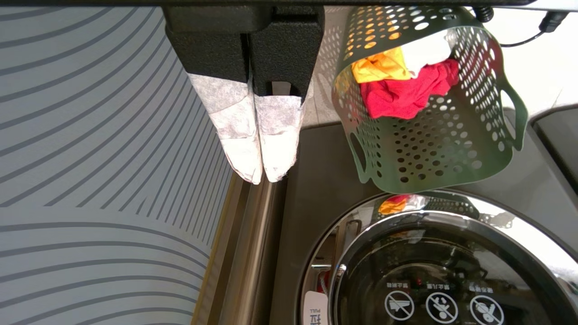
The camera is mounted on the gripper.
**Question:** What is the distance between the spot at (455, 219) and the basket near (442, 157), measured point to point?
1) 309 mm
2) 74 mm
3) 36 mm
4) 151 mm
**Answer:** 4) 151 mm

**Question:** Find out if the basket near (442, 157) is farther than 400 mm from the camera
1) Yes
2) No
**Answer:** 1) Yes

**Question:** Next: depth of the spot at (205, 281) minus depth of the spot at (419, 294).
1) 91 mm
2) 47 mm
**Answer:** 1) 91 mm

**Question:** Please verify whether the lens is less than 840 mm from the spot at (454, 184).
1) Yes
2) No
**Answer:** 1) Yes

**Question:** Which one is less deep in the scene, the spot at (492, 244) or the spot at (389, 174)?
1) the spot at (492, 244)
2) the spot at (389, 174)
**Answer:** 1) the spot at (492, 244)

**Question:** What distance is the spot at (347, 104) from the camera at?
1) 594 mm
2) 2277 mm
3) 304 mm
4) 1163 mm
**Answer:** 1) 594 mm

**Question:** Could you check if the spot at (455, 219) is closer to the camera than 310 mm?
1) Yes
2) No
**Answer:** 2) No

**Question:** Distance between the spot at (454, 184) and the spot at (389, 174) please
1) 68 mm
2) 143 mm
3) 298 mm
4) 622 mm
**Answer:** 2) 143 mm

